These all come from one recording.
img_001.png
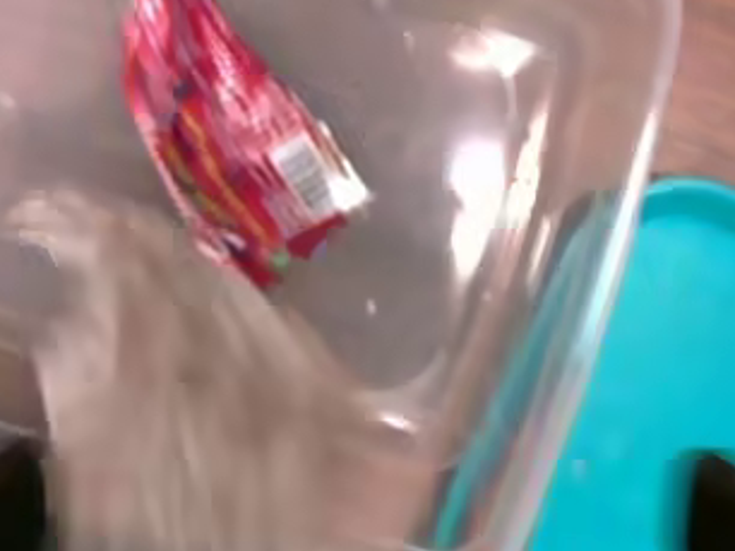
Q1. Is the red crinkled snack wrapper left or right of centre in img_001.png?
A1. left

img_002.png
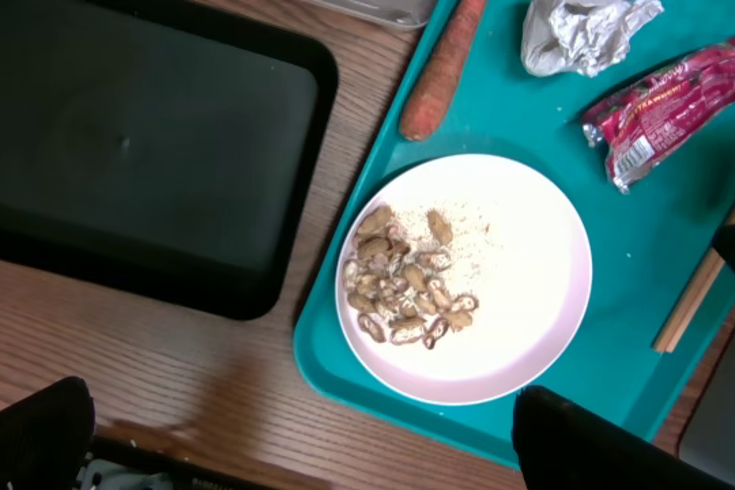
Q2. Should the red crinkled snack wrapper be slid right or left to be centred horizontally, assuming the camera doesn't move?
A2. left

